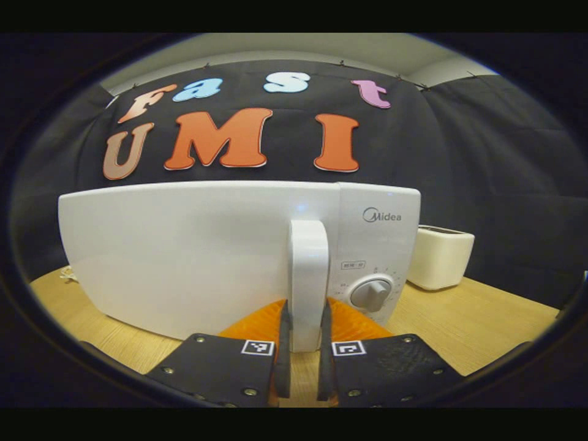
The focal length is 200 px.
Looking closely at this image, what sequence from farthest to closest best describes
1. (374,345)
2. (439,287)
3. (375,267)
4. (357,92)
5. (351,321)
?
(357,92), (439,287), (375,267), (351,321), (374,345)

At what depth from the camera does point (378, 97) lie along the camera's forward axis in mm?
576

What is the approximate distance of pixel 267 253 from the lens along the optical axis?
0.437 feet

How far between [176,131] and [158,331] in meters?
0.740

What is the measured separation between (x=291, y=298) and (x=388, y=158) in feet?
2.110

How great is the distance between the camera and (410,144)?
57.7 centimetres

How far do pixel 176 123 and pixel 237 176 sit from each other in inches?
14.65

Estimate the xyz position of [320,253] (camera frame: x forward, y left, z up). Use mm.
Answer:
(110, -15, -21)

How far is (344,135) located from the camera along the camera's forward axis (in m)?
0.585

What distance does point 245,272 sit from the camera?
0.135m

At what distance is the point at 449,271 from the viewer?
264 mm

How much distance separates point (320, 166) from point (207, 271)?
541 mm

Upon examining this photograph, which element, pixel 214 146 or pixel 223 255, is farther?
pixel 214 146

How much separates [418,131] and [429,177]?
213mm

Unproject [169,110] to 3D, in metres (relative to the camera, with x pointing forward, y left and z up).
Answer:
(0.555, 0.509, 0.512)

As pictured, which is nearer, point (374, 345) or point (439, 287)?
point (374, 345)

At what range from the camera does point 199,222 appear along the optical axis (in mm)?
126

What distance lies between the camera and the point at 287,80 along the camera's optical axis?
1.943ft

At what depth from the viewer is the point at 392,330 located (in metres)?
0.191

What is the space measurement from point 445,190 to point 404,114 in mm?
376

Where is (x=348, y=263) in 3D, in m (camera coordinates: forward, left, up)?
(0.137, -0.040, -0.036)

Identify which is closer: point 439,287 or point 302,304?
point 302,304

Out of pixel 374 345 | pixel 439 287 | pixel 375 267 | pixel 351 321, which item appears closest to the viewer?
pixel 374 345
